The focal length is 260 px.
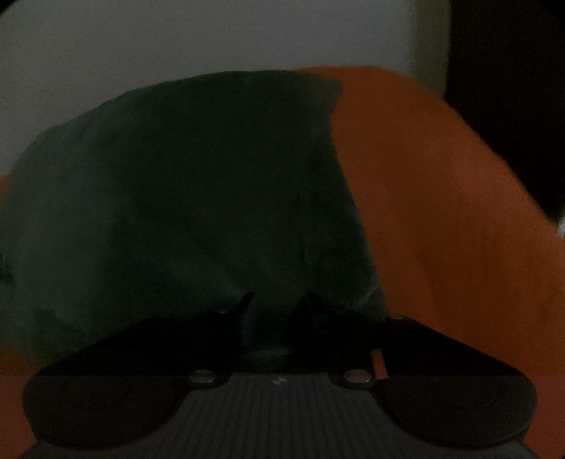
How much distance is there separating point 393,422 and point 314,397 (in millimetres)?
18

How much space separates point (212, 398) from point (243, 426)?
0.45 inches

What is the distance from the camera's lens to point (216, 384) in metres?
0.056

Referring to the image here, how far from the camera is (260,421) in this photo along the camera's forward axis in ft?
0.142

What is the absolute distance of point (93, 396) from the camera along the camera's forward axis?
4.0 cm

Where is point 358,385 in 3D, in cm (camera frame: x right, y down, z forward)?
(1.7, 3.4, 5.4)

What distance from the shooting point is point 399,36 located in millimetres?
502

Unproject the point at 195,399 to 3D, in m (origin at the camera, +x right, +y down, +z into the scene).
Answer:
(-0.020, 0.034, 0.048)

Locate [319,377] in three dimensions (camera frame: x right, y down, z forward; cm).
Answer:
(0.8, 3.3, 5.8)

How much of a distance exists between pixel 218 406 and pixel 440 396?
0.162 ft

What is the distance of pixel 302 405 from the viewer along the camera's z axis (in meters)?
0.048

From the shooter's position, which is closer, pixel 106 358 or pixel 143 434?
pixel 143 434

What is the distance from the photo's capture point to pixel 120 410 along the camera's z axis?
39 millimetres

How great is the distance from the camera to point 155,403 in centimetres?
4.4

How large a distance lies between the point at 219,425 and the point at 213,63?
718 mm

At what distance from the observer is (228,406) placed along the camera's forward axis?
47 mm

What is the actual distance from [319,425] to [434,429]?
0.077 feet

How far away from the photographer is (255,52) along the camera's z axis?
1.740 feet
